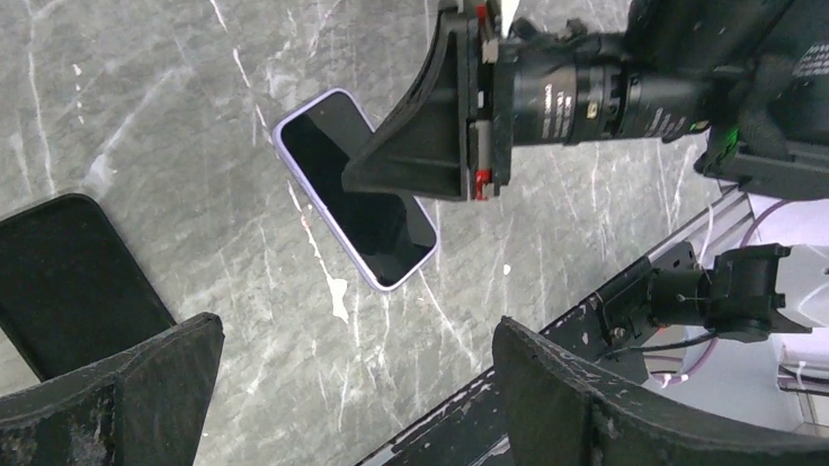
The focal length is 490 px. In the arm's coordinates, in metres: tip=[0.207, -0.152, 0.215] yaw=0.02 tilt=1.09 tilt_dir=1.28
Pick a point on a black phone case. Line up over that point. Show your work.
Black phone case: at (48, 269)
Where the gripper would land: (212, 323)
Gap right in the image ~ -0.094 m
Gap up in the image ~ 0.030 m
Image right, in the arm's axes = (cos(yaw), sin(yaw)) = (cos(0.02), sin(0.02)) = (1.000, 0.020)
Image up, in the arm's axes = (-sin(yaw), cos(yaw)) = (-0.020, 1.000)
Move = gap right * image right + gap up * image up = -0.094 * (1.000, 0.020) + 0.030 * (-0.020, 1.000) = (-0.095, 0.028) m
New position = tip + move = (0.207, -0.152) + (-0.095, 0.028) = (0.112, -0.124) m
Distance to move = sqrt((-0.095)**2 + 0.028**2) = 0.099 m
Already lined up (within 0.02 m)? 0.099 >= 0.02, so no
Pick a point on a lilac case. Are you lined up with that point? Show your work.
Lilac case: at (297, 111)
Where the gripper would land: (212, 323)
Gap right in the image ~ 0.049 m
Gap up in the image ~ 0.153 m
Image right, in the arm's axes = (cos(yaw), sin(yaw)) = (cos(0.02), sin(0.02)) = (1.000, 0.020)
Image up, in the arm's axes = (-sin(yaw), cos(yaw)) = (-0.020, 1.000)
Move = gap right * image right + gap up * image up = 0.049 * (1.000, 0.020) + 0.153 * (-0.020, 1.000) = (0.046, 0.154) m
New position = tip + move = (0.207, -0.152) + (0.046, 0.154) = (0.253, 0.002) m
Distance to move = sqrt(0.046**2 + 0.154**2) = 0.161 m
Lined up (within 0.02 m)? 0.161 >= 0.02, so no
